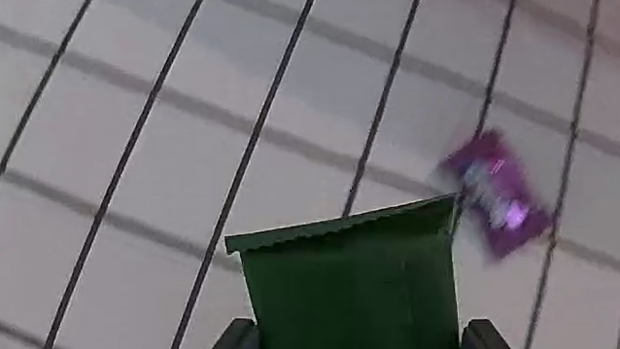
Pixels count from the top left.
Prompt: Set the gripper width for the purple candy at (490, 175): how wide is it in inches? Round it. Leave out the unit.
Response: 1

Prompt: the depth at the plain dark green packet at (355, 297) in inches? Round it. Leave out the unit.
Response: 6

